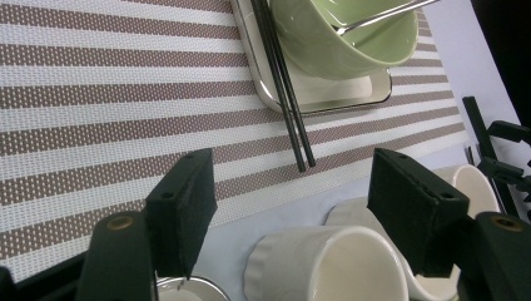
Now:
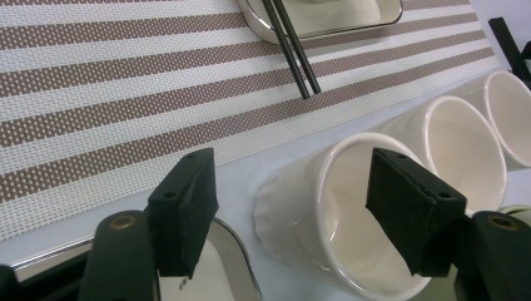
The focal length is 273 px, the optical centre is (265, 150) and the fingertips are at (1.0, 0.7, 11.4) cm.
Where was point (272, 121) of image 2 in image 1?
[269, 184]
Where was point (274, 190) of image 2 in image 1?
[267, 260]
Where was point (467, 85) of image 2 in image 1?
[441, 172]
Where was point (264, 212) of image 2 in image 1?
[256, 278]
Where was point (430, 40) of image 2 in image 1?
[412, 114]
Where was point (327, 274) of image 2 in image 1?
out of view
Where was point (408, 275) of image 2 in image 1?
out of view
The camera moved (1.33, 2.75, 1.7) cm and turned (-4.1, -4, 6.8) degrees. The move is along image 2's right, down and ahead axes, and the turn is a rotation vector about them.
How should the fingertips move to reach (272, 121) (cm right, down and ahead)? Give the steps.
Match in image 1: (269, 184)
Lens distortion: small
Corrected for the turn = (269, 184) rotated by (4.1, 4, -6.8) degrees = (291, 163)
Shift in y = 163 - 121 = 42 px
Pixels from centre = 163 - 150 = 13 px
Depth = (focal length * move down - pixels from centre * move ahead) / shift = (273 * 2.75 - 13 * 1.7) / 42 = (750.75 - 22.1) / 42 = 728.65 / 42 = 17.3 cm
Right of the camera = (x - centre x) * depth / focal length = (272 - 265) * 17.3 / 273 = 0.4 cm
Down from the camera = (y - centre y) * depth / focal length = (121 - 150) * 17.3 / 273 = -1.8 cm
Offset = (right, down, depth) - fingertips = (0.4, -1.8, 17.3) - (1.0, 0.7, 11.4) = (-0.6, -2.5, 5.9) cm
Between the fingers? no
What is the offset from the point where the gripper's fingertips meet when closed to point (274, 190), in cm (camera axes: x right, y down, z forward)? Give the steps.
Match in image 1: (267, 260)
Lens distortion: small
Corrected for the turn = (267, 260) rotated by (4.1, 4, -6.8) degrees = (297, 236)
Shift in y = 236 - 190 = 46 px
Pixels from centre = 236 - 150 = 86 px
Depth = (focal length * move down - pixels from centre * move ahead) / shift = (273 * 2.75 - 86 * 1.7) / 46 = (750.75 - 146.2) / 46 = 604.55 / 46 = 13.1 cm
Right of the camera = (x - centre x) * depth / focal length = (274 - 265) * 13.1 / 273 = 0.4 cm
Down from the camera = (y - centre y) * depth / focal length = (190 - 150) * 13.1 / 273 = 1.9 cm
Offset = (right, down, depth) - fingertips = (0.4, 1.9, 13.1) - (1.0, 0.7, 11.4) = (-0.6, 1.2, 1.7) cm
Between the fingers? maybe
